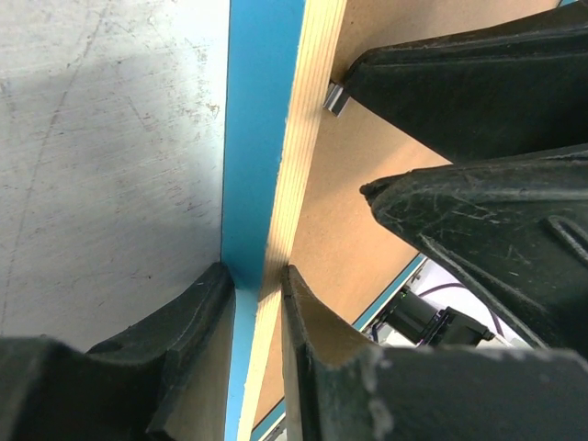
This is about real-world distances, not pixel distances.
| line length point 224,25 to point 532,225 | 7.8cm. |
| depth order point 96,182 vs point 524,412 - farther | Point 96,182. |
| point 224,25 observed depth | 8.8cm. |
